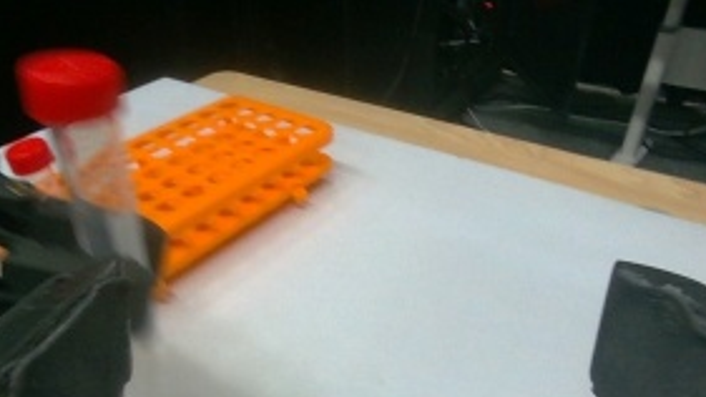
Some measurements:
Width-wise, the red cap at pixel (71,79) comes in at 2.1 cm.
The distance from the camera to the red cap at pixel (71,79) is 11.6 cm.
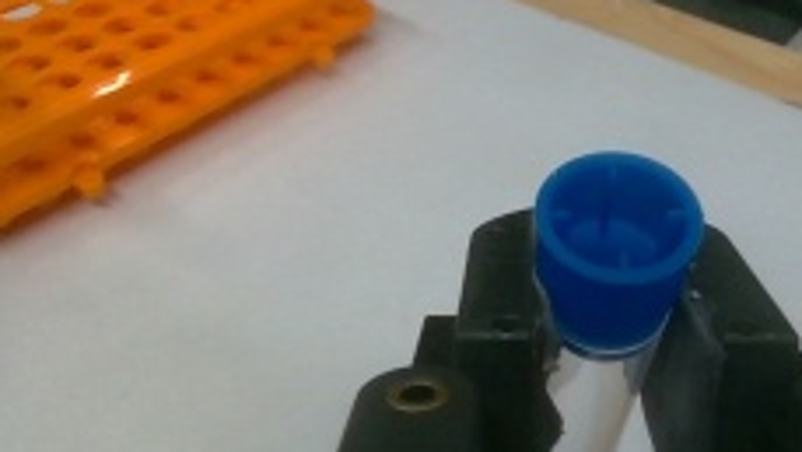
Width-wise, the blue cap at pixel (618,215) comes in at 1.7 cm.
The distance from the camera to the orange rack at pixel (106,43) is 33.4 cm.
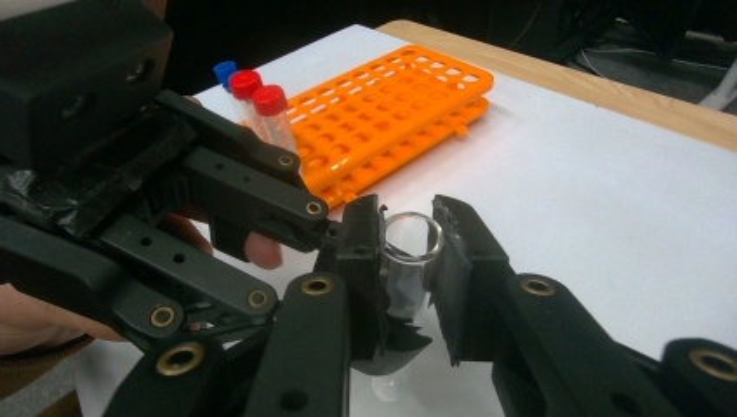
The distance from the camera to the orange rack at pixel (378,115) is 33.6 cm.
